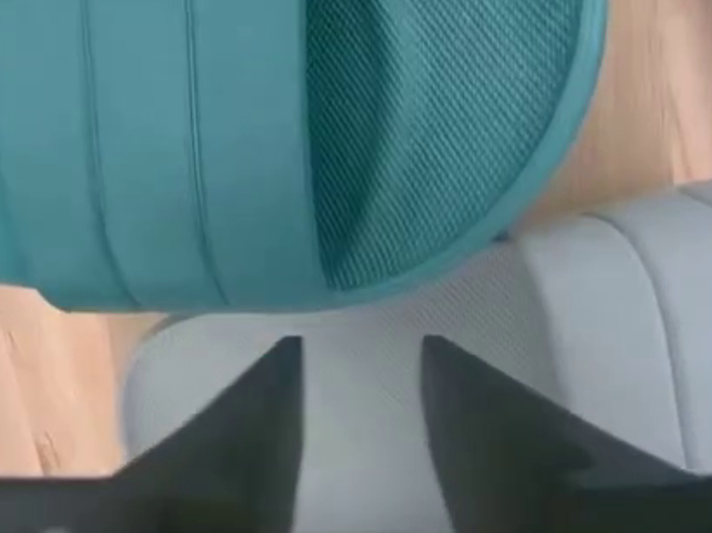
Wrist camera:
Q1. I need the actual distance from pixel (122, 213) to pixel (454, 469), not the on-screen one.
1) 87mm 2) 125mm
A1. 1

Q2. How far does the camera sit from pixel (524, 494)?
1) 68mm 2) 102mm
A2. 1

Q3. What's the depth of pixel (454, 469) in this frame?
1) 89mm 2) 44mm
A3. 1

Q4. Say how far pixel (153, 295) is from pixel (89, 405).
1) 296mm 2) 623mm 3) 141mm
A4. 1

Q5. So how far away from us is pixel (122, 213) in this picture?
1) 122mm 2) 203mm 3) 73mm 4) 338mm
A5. 1

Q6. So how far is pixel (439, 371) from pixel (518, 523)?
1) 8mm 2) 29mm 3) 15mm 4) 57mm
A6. 2

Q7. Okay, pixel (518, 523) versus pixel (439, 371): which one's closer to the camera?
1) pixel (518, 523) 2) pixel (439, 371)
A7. 1

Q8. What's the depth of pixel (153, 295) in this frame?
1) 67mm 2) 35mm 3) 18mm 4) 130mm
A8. 4

